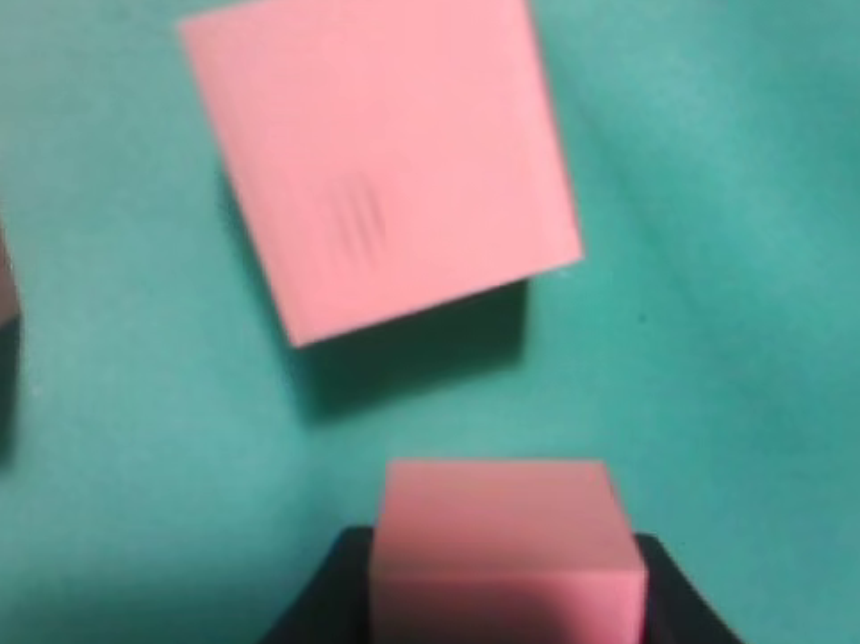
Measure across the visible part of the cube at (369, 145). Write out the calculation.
True size ≈ 3.0 cm
Edges: (233, 185), (547, 95)
Apparent size = √((547 - 233)² + (185 - 95)²) = 327 px
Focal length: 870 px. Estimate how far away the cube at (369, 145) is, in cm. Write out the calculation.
Depth = focal length × true size / apparent size = 870 × 3.0 / 327 = 8.0 cm
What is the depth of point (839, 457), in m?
0.135
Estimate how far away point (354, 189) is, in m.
0.081
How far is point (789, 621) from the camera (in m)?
0.142
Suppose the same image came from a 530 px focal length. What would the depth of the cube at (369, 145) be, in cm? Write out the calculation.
Depth = focal length × true size / apparent size = 530 × 3.0 / 327 = 4.9 cm
